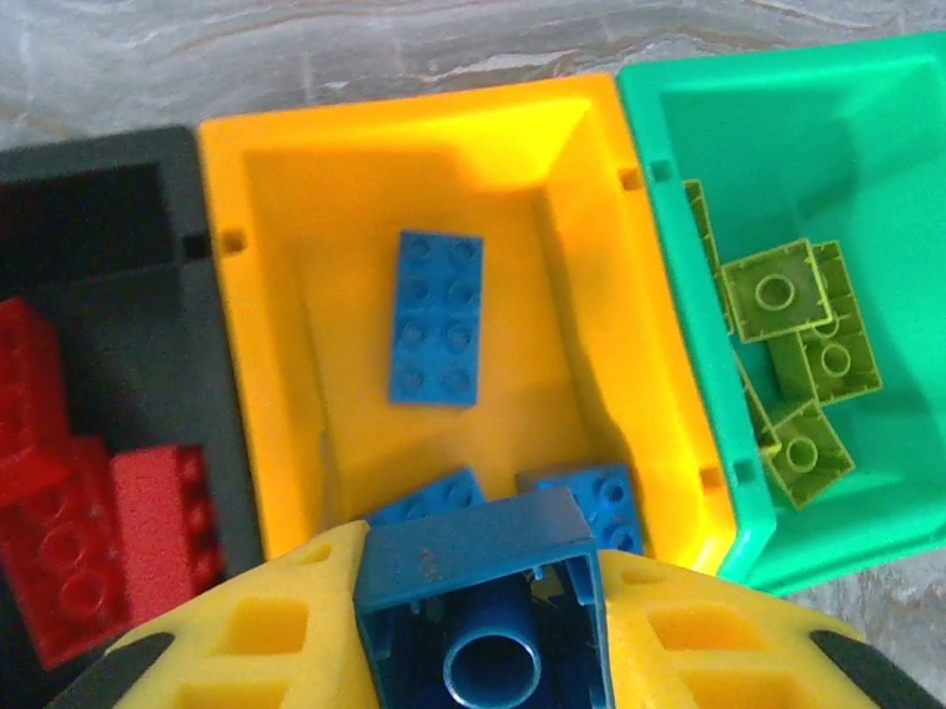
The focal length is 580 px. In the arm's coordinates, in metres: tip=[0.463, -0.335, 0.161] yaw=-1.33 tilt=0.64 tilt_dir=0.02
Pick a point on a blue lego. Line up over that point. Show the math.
Blue lego: at (473, 556)
Spot straight below the gripper: (488, 573)
Gap right in the image ≈ -0.005 m
Gap up in the image ≈ 0.006 m
Image right, in the arm's axes = (cos(yaw), sin(yaw)) = (cos(-1.33), sin(-1.33)) = (0.238, -0.971)
Image up, in the arm's axes = (-sin(yaw), cos(yaw)) = (0.971, 0.238)
Move = gap right × image right + gap up × image up = -0.005 × (0.238, -0.971) + 0.006 × (0.971, 0.238) = (0.005, 0.006) m
New position = tip + move = (0.463, -0.335) + (0.005, 0.006) = (0.468, -0.329) m
Distance to move = √(0.005² + 0.006²) = 0.008 m
Lined up already (within 0.02 m)? 0.008 < 0.02, so yes
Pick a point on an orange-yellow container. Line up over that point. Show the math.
Orange-yellow container: at (342, 148)
Spot straight below the gripper: (488, 573)
Gap right in the image ≈ -0.032 m
Gap up in the image ≈ 0.105 m
Image right, in the arm's axes = (cos(yaw), sin(yaw)) = (cos(-1.33), sin(-1.33)) = (0.238, -0.971)
Image up, in the arm's axes = (-sin(yaw), cos(yaw)) = (0.971, 0.238)
Move = gap right × image right + gap up × image up = -0.032 × (0.238, -0.971) + 0.105 × (0.971, 0.238) = (0.094, 0.056) m
New position = tip + move = (0.463, -0.335) + (0.094, 0.056) = (0.557, -0.279) m
Distance to move = √(0.094² + 0.056²) = 0.109 m
Lined up already (within 0.02 m)? 0.109 ≥ 0.02, so no
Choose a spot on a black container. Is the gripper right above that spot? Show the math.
Black container: at (104, 164)
Spot straight below the gripper: (488, 573)
Gap right in the image ≈ -0.092 m
Gap up in the image ≈ 0.094 m
Image right, in the arm's axes = (cos(yaw), sin(yaw)) = (cos(-1.33), sin(-1.33)) = (0.238, -0.971)
Image up, in the arm's axes = (-sin(yaw), cos(yaw)) = (0.971, 0.238)
Move = gap right × image right + gap up × image up = -0.092 × (0.238, -0.971) + 0.094 × (0.971, 0.238) = (0.069, 0.112) m
New position = tip + move = (0.463, -0.335) + (0.069, 0.112) = (0.532, -0.223) m
Distance to move = √(0.069² + 0.112²) = 0.132 m
Lined up (within 0.02 m)? 0.132 ≥ 0.02, so no
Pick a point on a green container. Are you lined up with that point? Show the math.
Green container: at (769, 133)
Spot straight below the gripper: (488, 573)
Gap right in the image ≈ 0.119 m
Gap up in the image ≈ 0.136 m
Image right, in the arm's axes = (cos(yaw), sin(yaw)) = (cos(-1.33), sin(-1.33)) = (0.238, -0.971)
Image up, in the arm's axes = (-sin(yaw), cos(yaw)) = (0.971, 0.238)
Move = gap right × image right + gap up × image up = 0.119 × (0.238, -0.971) + 0.136 × (0.971, 0.238) = (0.160, -0.083) m
New position = tip + move = (0.463, -0.335) + (0.160, -0.083) = (0.623, -0.418) m
Distance to move = √(0.160² + (-0.083)²) = 0.180 m
Lined up (within 0.02 m)? 0.180 ≥ 0.02, so no
